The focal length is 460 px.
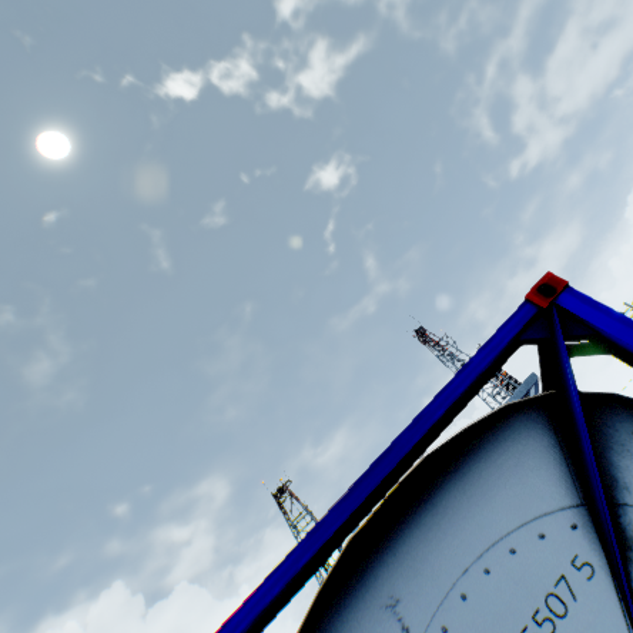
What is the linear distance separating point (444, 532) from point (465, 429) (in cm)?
54

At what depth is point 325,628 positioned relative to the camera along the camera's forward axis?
2224mm

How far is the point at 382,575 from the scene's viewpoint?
7.23 feet

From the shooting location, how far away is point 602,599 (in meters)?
1.75

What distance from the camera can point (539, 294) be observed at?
95.3 inches

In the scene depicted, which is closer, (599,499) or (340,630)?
(599,499)

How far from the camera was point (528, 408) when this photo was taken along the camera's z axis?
7.84ft

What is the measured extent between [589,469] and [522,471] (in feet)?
0.99

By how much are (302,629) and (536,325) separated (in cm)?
188

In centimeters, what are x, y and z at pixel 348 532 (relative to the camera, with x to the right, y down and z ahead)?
(17, 104, 234)

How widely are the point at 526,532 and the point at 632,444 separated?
0.66m

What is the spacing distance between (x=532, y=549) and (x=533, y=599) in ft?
0.58

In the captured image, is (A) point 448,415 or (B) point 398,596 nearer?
(B) point 398,596

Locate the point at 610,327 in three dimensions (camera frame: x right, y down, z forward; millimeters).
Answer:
(1509, 57, 2207)

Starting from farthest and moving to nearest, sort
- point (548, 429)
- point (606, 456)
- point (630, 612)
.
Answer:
point (548, 429) → point (606, 456) → point (630, 612)

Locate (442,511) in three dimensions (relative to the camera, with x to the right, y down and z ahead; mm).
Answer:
(616, 920, 2233)

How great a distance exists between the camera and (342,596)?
2259 mm

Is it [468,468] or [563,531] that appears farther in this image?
[468,468]

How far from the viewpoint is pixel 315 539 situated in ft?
7.33

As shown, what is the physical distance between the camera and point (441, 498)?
2.28 m

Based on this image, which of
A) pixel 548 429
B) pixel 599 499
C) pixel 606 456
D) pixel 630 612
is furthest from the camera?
pixel 548 429

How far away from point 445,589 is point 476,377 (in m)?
0.94

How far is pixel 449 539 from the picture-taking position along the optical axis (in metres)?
2.14
